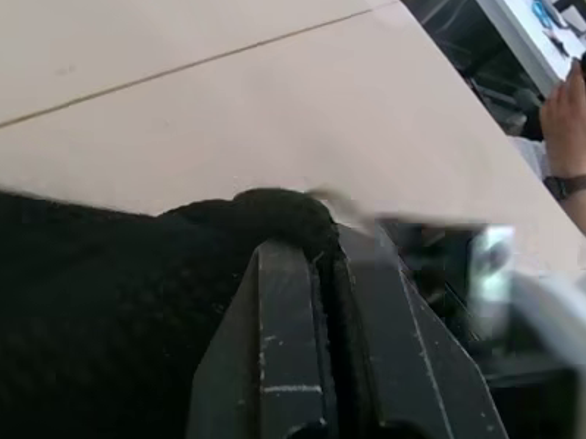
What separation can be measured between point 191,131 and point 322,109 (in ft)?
0.400

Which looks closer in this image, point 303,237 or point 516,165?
point 303,237

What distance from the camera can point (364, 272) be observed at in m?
0.076

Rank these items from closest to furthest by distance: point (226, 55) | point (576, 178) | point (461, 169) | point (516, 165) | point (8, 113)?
point (8, 113), point (226, 55), point (461, 169), point (516, 165), point (576, 178)

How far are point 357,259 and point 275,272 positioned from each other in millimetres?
12

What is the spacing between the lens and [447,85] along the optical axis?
0.590 meters

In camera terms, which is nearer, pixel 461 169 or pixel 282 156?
pixel 282 156

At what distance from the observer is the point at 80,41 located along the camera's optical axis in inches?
10.00

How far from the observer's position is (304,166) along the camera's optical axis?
1.074 feet

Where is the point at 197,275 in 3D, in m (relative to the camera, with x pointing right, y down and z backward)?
(-0.016, 0.009, -0.097)

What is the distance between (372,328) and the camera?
6.7 cm

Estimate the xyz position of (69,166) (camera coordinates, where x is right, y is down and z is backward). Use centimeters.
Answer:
(-8.6, -2.1, -21.8)

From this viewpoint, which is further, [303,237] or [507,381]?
[507,381]

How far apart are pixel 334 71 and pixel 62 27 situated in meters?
0.211

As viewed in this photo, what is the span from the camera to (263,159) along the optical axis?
30.4 centimetres

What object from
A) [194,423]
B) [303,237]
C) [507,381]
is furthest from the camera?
[507,381]

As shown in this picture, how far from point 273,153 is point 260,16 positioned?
0.120 metres

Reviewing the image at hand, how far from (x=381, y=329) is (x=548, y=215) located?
60.6 cm

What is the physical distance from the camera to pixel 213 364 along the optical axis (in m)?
0.065

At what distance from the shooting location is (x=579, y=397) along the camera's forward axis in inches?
4.64

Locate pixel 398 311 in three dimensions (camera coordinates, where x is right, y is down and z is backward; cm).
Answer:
(1.3, 1.1, -7.0)

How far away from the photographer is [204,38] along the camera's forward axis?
1.061ft
